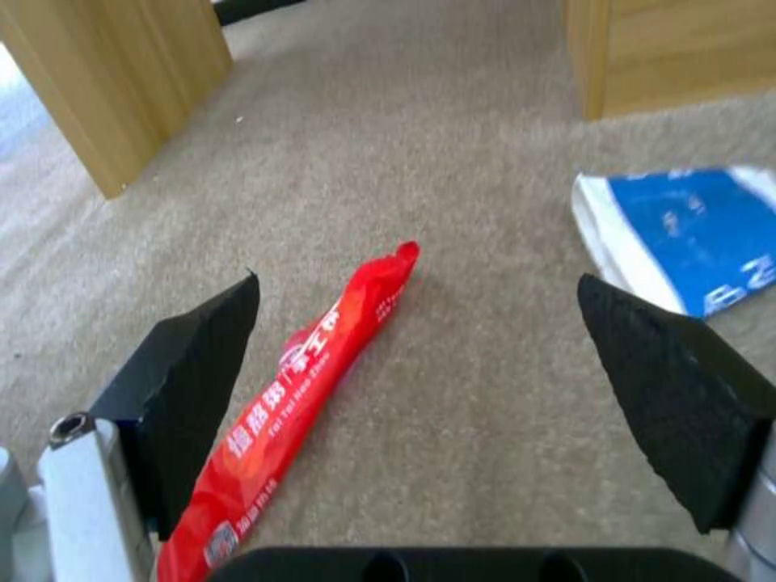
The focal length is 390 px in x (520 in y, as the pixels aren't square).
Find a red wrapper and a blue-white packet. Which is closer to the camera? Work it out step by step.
Red wrapper: pixel (323, 364), depth ≈ 29.6 cm
Blue-white packet: pixel (695, 234), depth ≈ 26.2 cm
Comparison: 26.2 < 29.6
Answer: blue-white packet
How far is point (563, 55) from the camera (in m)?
0.520
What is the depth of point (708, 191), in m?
0.280
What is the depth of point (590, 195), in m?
0.307
